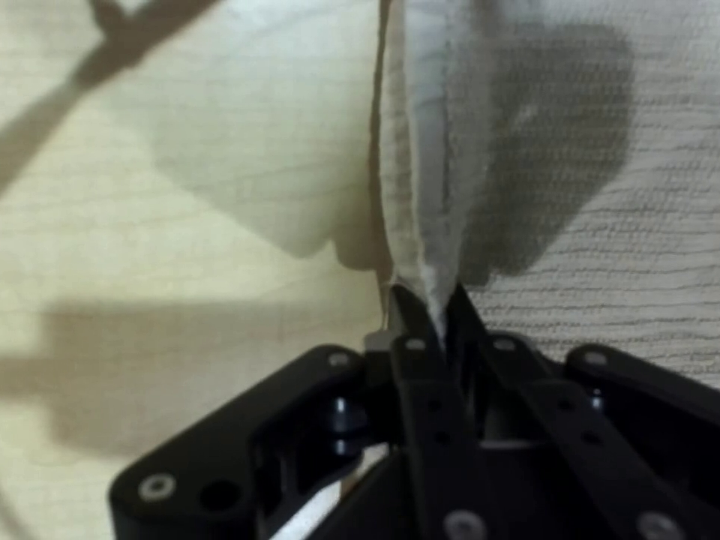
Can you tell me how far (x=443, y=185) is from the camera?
158 mm

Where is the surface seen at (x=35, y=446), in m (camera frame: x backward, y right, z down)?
(-0.166, -0.101, 0.055)

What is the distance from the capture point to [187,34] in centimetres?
14.5

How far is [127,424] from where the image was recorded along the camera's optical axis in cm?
16.9

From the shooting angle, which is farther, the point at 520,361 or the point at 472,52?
the point at 472,52

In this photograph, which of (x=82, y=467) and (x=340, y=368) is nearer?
(x=340, y=368)

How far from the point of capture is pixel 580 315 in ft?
0.584

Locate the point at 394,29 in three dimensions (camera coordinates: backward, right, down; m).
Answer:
(-0.153, 0.009, -0.066)

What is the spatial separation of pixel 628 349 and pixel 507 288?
0.149ft

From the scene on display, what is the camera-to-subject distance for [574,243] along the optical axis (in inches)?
6.84

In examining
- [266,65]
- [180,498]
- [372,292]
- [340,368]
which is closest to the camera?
[180,498]

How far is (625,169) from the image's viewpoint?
0.562ft

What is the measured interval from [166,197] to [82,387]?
6.4cm

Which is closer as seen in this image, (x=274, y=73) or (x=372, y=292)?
(x=274, y=73)

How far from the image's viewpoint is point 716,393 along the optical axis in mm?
113

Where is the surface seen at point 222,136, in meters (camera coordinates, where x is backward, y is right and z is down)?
(-0.153, -0.039, -0.038)

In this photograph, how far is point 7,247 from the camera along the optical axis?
0.150m

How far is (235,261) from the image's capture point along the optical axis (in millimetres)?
163

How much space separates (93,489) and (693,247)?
207 millimetres

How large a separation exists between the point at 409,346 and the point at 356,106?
7.2 cm

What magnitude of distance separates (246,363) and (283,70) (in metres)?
0.088

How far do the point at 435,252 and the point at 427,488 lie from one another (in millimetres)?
89

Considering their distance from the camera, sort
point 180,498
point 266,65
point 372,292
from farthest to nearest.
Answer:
point 372,292, point 266,65, point 180,498
